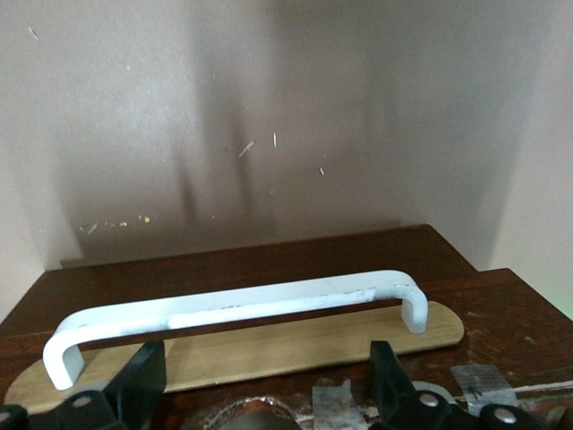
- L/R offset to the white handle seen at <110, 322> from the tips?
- left: 69 millimetres
